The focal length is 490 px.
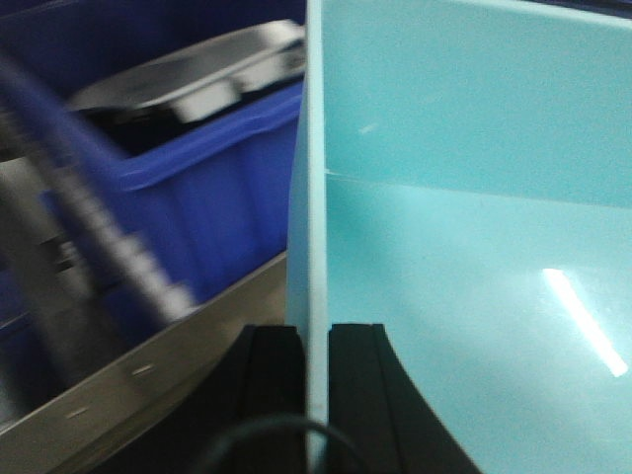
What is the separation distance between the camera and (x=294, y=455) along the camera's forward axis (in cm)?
7.1

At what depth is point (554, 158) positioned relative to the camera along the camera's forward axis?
0.744ft

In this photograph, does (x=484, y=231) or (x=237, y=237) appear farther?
(x=237, y=237)

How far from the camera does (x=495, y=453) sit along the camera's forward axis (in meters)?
0.182

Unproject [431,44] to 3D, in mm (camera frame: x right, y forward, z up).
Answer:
(48, 185, 64)

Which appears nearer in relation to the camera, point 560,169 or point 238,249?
point 560,169

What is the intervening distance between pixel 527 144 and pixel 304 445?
0.624 ft

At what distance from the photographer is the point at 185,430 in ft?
0.239

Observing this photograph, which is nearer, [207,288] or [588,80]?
[588,80]

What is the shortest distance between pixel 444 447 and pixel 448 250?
0.160m

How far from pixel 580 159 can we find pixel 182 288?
1.106 feet

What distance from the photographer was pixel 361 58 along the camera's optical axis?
0.618ft

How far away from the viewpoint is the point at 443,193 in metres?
0.242

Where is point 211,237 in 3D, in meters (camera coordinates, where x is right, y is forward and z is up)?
(-0.077, 0.424, -0.019)

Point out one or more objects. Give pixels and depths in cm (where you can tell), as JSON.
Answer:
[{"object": "dark bin", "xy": [208, 189], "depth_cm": 39.2}, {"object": "steel ledge", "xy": [149, 366]}, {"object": "pale bin", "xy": [474, 297], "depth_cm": 21.3}]

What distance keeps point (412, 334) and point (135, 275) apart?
1.139ft

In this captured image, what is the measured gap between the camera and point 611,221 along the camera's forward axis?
0.243m

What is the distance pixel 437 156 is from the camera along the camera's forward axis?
0.741 feet
